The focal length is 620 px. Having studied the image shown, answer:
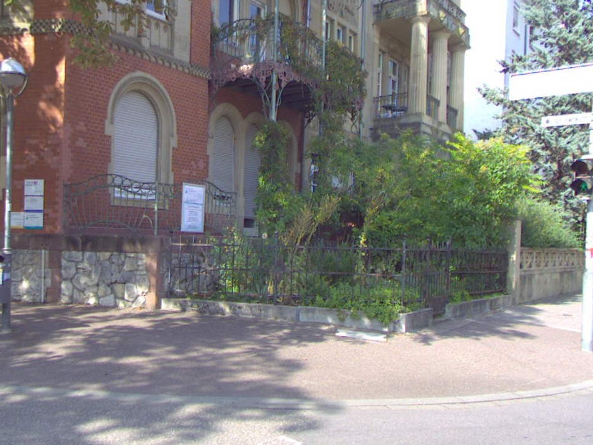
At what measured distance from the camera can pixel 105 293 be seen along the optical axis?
36.2 feet

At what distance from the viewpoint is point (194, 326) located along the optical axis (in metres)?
9.37

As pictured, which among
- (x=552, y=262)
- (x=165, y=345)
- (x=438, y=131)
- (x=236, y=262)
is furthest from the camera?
(x=438, y=131)

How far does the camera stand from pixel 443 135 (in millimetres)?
23510

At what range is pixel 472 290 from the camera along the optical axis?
1321 centimetres

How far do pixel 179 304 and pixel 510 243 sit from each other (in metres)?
8.64

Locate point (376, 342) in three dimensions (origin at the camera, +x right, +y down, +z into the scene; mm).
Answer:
(1097, 1662, 9168)

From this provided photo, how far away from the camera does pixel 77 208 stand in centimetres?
1140

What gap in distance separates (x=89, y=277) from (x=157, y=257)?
4.58 ft

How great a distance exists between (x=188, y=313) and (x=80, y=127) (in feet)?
13.9

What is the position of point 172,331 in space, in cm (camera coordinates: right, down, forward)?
(-180, 153, 878)

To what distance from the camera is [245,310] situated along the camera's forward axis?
35.1 ft

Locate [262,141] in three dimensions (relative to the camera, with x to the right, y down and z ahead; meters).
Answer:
(-0.80, -1.77, 14.16)

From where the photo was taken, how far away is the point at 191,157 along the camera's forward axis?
47.5ft

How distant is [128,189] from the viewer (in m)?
13.0

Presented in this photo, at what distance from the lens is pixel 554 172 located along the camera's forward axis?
23754mm

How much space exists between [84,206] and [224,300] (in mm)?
3462

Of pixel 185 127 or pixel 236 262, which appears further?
pixel 185 127

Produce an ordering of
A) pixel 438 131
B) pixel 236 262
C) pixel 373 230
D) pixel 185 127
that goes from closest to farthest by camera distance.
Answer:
pixel 236 262 → pixel 185 127 → pixel 373 230 → pixel 438 131

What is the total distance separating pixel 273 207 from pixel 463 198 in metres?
4.01

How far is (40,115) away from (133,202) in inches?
104

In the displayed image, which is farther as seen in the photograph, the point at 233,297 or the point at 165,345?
the point at 233,297

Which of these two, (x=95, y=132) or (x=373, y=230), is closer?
(x=95, y=132)
